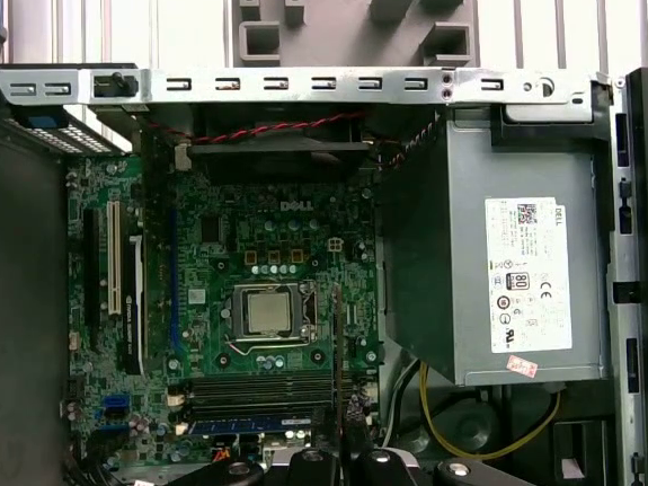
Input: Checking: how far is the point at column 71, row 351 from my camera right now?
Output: 13.3 inches.
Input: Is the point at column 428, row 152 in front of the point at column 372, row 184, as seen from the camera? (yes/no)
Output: Yes.
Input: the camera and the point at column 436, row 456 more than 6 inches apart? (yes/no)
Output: Yes.
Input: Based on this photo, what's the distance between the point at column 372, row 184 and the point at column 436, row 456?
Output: 9.2 inches.
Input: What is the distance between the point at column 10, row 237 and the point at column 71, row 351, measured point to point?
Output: 4.3 inches.
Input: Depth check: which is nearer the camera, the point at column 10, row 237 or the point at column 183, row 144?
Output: The point at column 10, row 237.
